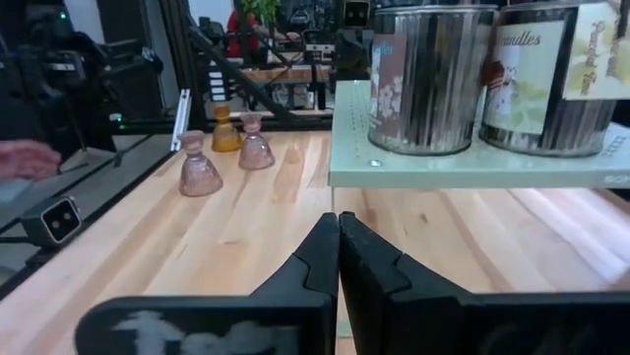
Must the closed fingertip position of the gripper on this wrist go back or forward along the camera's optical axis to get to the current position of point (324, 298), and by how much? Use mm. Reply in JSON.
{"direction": "back", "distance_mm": 52}

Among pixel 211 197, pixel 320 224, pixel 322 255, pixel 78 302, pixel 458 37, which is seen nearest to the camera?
pixel 322 255

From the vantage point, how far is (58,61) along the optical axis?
2.073 ft

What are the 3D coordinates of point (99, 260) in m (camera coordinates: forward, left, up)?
(0.365, 0.244, -0.094)

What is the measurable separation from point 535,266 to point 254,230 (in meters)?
0.316

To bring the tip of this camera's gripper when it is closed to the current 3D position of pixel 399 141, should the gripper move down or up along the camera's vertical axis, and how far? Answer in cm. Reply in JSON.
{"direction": "up", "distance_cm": 4.3}

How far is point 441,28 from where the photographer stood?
0.182 metres

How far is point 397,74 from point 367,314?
0.542 ft

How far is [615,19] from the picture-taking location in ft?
0.556

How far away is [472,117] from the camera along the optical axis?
0.214 m

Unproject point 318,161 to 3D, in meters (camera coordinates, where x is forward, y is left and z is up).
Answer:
(0.597, -0.010, 0.032)

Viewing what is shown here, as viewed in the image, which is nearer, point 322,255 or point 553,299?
point 553,299

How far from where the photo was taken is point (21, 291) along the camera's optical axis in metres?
0.326

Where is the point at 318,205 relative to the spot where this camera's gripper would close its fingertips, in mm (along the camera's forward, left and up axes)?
(347, 3, -20)

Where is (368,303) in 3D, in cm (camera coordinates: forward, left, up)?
(7.4, -1.3, -2.9)

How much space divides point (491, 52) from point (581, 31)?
4.8 centimetres

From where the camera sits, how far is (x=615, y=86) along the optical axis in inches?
6.93

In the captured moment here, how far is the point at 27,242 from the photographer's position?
0.386 metres

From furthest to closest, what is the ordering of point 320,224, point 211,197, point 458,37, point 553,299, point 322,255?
point 211,197
point 458,37
point 320,224
point 322,255
point 553,299

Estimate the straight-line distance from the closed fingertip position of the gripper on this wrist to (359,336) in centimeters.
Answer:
3.5

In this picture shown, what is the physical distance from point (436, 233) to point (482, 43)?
0.248 meters

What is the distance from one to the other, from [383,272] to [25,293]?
1.351 feet

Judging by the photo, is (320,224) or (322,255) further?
(320,224)

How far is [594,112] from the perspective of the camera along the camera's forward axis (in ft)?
0.623

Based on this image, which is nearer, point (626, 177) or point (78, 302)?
point (626, 177)

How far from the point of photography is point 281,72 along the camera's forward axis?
1.657 m

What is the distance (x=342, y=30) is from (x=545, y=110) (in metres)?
0.397
